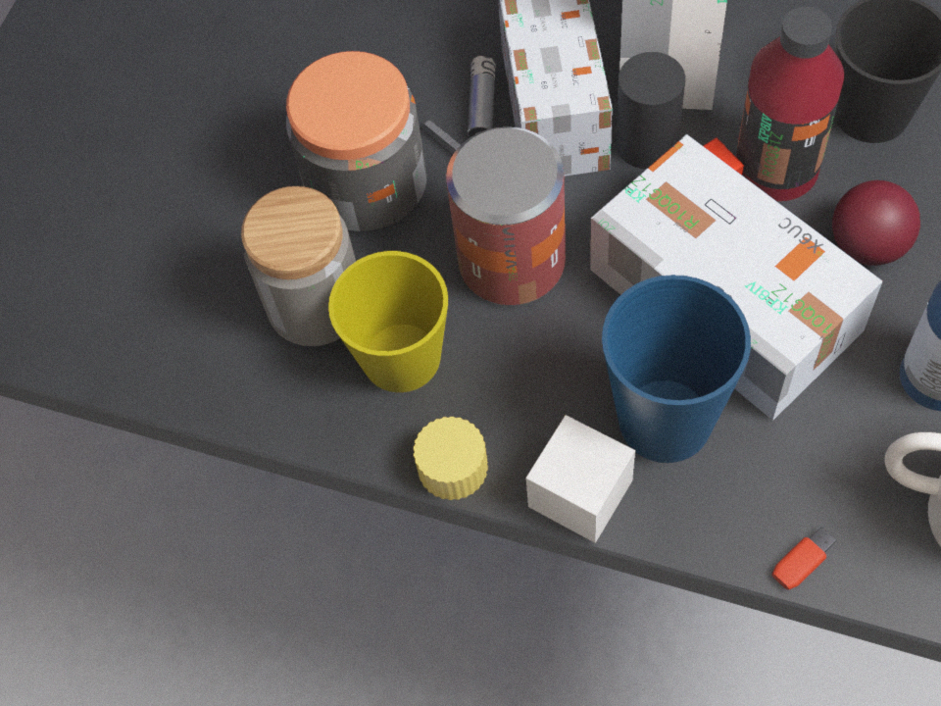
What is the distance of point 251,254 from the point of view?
87.4 cm

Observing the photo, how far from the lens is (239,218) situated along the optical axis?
101.0 centimetres

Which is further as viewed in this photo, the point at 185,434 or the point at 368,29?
the point at 368,29

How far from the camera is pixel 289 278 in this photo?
87.6cm

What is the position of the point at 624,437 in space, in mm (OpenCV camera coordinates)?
(99, 55, 903)

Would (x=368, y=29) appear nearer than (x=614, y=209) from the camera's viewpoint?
No

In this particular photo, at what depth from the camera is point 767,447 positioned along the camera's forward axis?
90.0 centimetres

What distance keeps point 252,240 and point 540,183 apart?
18.3 centimetres

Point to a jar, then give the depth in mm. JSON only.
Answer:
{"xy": [297, 261], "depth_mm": 868}

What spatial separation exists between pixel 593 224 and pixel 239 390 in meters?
0.261

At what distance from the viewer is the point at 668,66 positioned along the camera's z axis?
0.953m

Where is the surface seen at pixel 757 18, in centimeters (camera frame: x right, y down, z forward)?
(21.7, -25.3, 106.2)

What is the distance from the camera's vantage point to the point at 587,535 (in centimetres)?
87.5

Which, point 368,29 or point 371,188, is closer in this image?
point 371,188

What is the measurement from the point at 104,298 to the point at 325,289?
0.189 meters

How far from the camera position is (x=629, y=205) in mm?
913

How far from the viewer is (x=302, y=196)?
0.890m

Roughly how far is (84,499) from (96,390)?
881 millimetres
